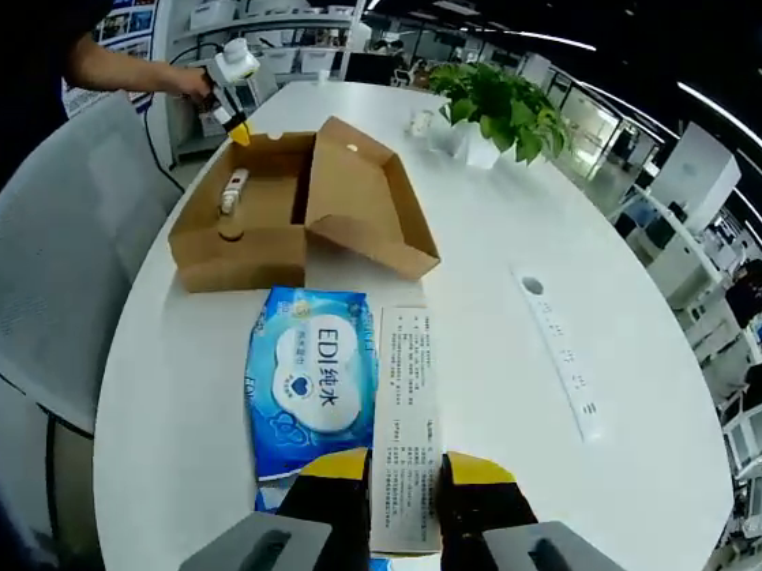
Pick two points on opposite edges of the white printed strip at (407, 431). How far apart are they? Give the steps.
Actual size: about 2.6 cm
Endpoints: (374, 430), (440, 432)
Size in the image = sqrt((440 - 374)^2 + (432 - 430)^2) = 66 px
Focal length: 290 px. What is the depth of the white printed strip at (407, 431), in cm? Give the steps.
Distance = focal length * actual size / size in the image = 290 * 2.6 / 66 = 11.4 cm
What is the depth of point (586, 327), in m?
0.414
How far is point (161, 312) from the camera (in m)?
0.247
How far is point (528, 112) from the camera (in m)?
0.465
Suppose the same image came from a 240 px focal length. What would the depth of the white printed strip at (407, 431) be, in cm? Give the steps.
Distance = focal length * actual size / size in the image = 240 * 2.6 / 66 = 9.5 cm
